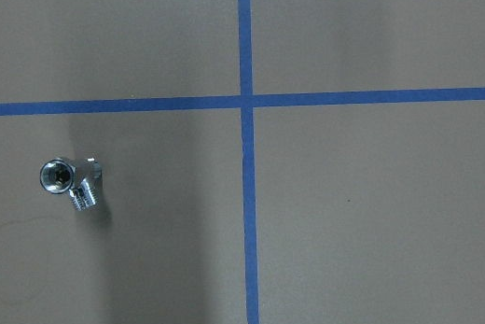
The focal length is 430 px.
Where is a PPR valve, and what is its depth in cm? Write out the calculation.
Location: (62, 175)
Edges: (41, 184), (94, 184)
Apparent size = 94 − 41 = 53 px
True size ≈ 3.9 cm
Depth = focal length × true size / apparent size = 430 × 3.9 / 53 = 31.6 cm
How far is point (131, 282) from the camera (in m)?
0.36
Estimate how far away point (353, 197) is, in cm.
35.5
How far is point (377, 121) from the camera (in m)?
0.35
